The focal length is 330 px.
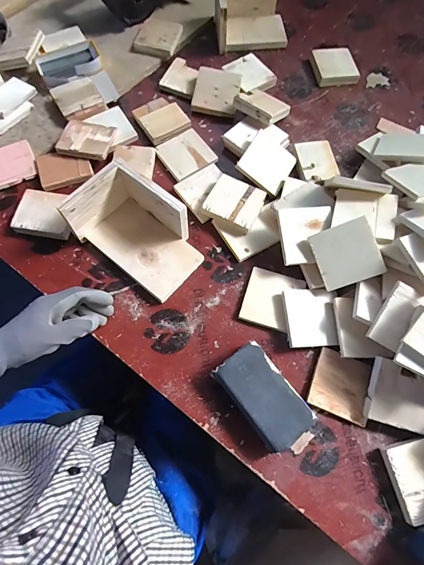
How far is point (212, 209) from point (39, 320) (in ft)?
1.01

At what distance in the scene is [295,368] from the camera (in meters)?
0.49

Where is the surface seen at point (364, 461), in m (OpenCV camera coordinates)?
(0.210, 0.247, 0.452)

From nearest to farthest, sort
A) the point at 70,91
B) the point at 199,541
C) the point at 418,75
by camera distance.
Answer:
the point at 199,541
the point at 70,91
the point at 418,75

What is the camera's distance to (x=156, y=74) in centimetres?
70.1

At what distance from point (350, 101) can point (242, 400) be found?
25.08 inches

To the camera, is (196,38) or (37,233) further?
(196,38)

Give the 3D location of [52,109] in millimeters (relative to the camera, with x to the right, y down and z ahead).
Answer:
(-310, -337, 638)

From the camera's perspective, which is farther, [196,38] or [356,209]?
[196,38]

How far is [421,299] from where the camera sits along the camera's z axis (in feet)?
1.48

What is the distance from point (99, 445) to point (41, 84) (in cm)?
68.3

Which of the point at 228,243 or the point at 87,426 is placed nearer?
the point at 87,426

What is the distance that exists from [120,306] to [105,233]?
13.2 centimetres

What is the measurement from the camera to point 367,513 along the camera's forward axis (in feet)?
1.41

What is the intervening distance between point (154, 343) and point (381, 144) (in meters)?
0.53

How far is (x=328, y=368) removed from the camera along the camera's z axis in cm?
48.9

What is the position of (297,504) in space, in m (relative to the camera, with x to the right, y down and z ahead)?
(0.112, 0.292, 0.431)

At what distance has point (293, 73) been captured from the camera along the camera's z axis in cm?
71.4

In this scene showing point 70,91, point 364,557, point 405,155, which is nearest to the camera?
point 364,557

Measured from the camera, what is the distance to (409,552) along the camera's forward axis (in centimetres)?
40.6

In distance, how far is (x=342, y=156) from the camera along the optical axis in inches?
24.94

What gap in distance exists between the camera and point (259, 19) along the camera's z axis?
0.74m

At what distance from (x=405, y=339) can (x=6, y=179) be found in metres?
0.67
